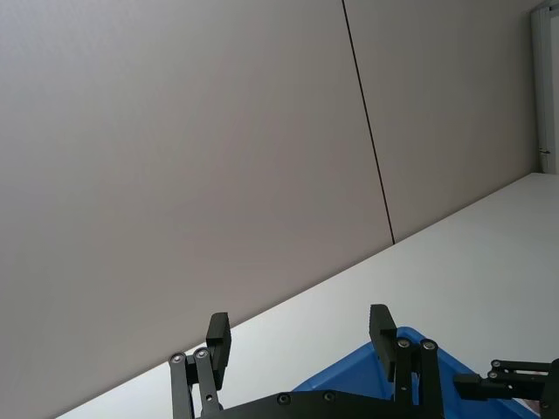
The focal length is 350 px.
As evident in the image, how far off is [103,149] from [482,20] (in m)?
0.728

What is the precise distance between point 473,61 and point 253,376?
70.3 cm

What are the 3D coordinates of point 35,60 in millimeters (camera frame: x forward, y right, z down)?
(418, -302, -177)

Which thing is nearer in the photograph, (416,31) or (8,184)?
(8,184)

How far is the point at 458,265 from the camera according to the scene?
56.2 centimetres

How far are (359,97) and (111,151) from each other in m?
0.409

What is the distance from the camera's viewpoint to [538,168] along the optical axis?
0.813 meters

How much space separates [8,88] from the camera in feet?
1.354

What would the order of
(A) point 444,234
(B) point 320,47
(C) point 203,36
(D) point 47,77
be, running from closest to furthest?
(D) point 47,77, (C) point 203,36, (B) point 320,47, (A) point 444,234

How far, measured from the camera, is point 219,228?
0.546 meters

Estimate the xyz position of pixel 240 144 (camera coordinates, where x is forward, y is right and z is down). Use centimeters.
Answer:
(53.6, -6.3, -9.3)

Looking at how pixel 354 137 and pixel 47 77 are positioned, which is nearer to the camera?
pixel 47 77

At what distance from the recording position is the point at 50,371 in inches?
19.01

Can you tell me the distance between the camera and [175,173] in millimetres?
506

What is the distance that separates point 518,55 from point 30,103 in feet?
2.911

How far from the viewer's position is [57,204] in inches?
17.85

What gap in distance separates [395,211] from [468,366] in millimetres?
337

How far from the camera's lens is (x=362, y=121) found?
613mm

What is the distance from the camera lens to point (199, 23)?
0.483 metres

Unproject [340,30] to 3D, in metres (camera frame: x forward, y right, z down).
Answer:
(0.566, 0.098, -0.288)

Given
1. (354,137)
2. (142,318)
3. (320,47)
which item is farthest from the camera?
(354,137)

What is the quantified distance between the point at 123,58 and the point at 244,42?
0.171 m

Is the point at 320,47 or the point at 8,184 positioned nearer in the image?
the point at 8,184
